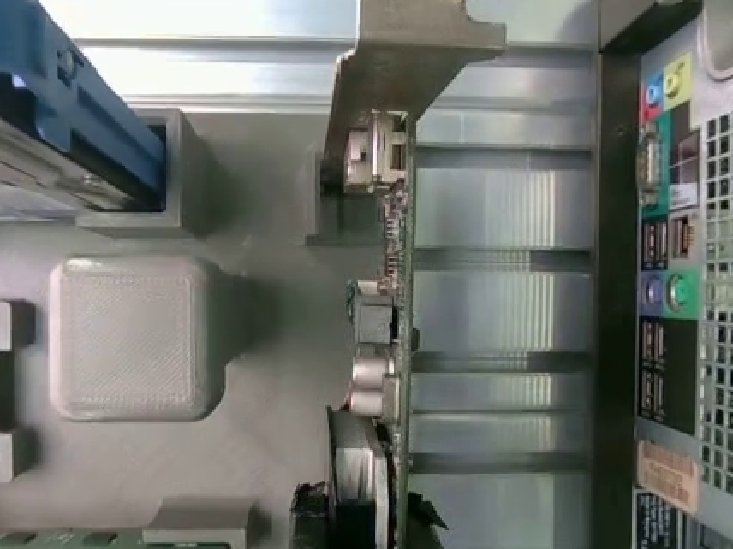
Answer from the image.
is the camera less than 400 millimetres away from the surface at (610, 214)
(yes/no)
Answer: Yes.
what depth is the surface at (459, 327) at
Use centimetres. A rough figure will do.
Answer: Close to 26 centimetres.
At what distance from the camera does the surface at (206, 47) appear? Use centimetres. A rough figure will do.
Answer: I'd estimate 26 centimetres.
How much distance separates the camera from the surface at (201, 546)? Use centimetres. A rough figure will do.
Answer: Depth: 23 centimetres.
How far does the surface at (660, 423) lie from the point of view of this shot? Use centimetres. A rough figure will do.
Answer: It's about 24 centimetres away.
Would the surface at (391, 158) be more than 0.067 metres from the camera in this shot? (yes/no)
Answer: Yes.
